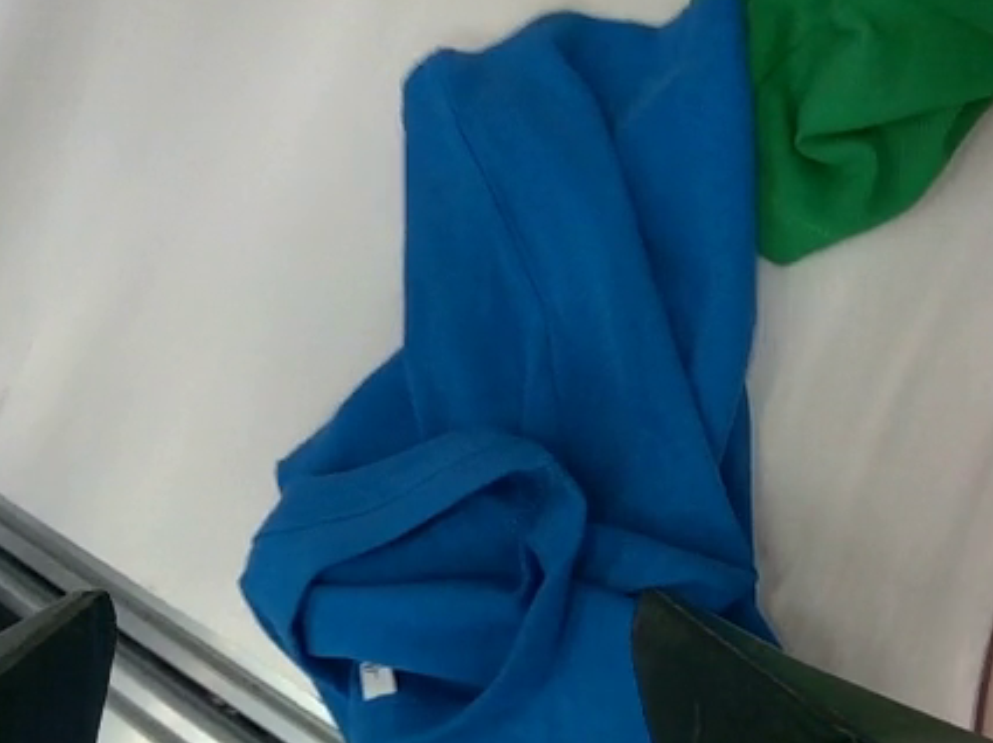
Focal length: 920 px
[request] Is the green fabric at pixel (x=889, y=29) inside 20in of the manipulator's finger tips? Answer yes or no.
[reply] Yes.
